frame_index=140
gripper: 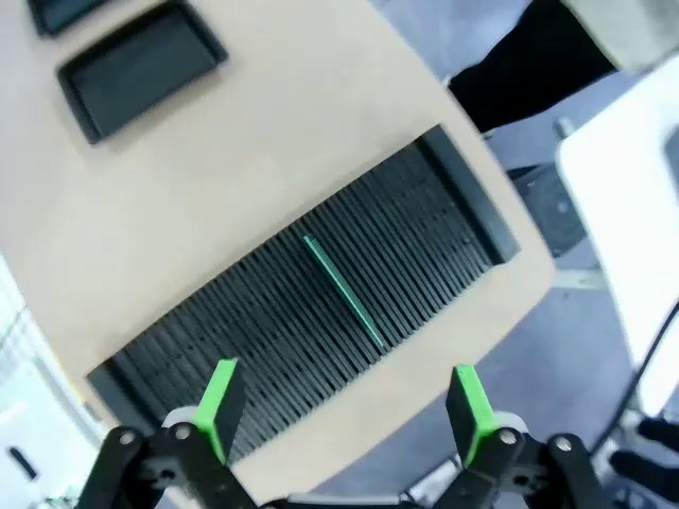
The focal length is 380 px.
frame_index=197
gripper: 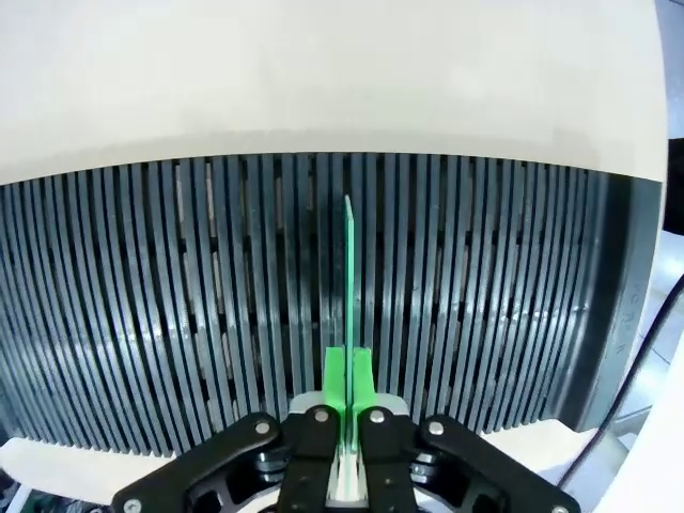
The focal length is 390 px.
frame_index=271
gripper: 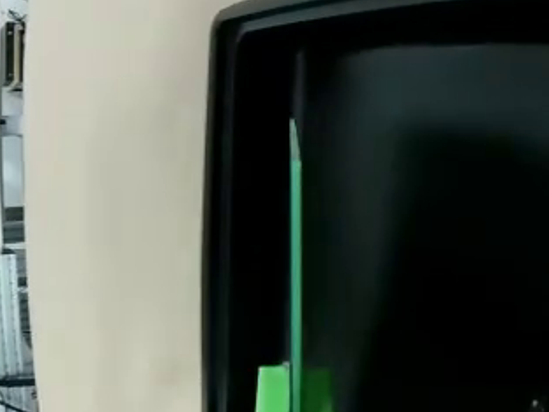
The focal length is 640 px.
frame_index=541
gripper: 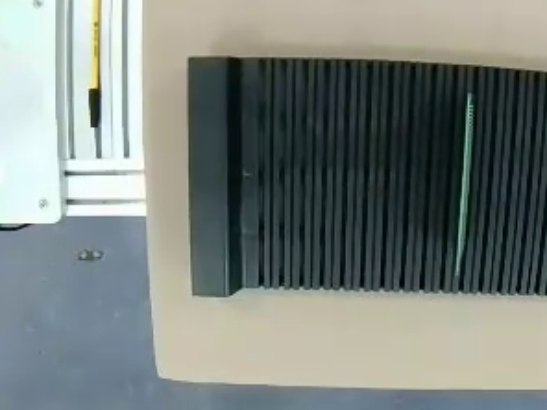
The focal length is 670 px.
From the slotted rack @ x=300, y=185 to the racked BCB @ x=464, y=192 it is 13cm.
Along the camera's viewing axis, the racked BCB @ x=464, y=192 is 49cm out.
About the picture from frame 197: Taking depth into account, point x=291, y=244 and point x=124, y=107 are 12cm apart.
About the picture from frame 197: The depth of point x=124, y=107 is 17cm.
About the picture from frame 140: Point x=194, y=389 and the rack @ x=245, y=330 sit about 9cm from each other.
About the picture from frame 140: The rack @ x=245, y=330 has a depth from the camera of 38cm.
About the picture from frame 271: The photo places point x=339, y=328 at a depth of 21cm.
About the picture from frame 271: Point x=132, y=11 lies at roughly 33cm from the camera.
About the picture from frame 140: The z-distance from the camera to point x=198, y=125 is 40cm.
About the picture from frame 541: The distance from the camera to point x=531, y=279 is 50cm.
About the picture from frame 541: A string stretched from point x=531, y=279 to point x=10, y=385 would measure 147cm.
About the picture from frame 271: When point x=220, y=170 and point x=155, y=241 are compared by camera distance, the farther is point x=155, y=241.
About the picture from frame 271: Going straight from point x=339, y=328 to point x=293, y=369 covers 7cm.
